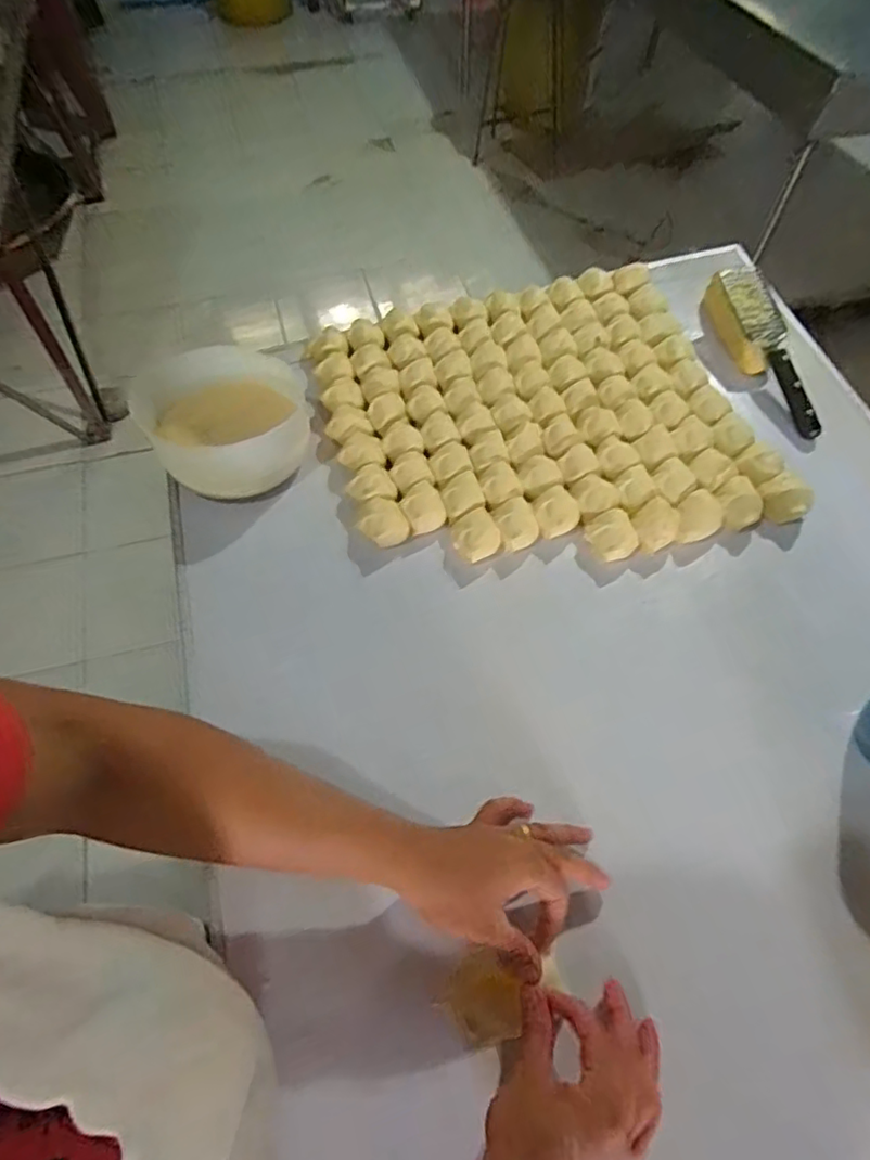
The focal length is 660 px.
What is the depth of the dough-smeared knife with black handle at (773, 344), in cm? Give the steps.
Edge pixels: (734, 270), (819, 437)
True span ≈ 21.8 cm
Span in the image = √((819 - 734)² + (437 - 270)²) = 187 px
Distance from the camera = focal length · true span / span in the image = 660 · 21.8 / 187 = 76.9 cm
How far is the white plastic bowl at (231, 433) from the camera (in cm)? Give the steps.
Edge pixels: (130, 413), (310, 413)
True span ≈ 19.6 cm
Span in the image = 310 - 130 = 180 px
Distance from the camera = focal length · true span / span in the image = 660 · 19.6 / 180 = 71.9 cm
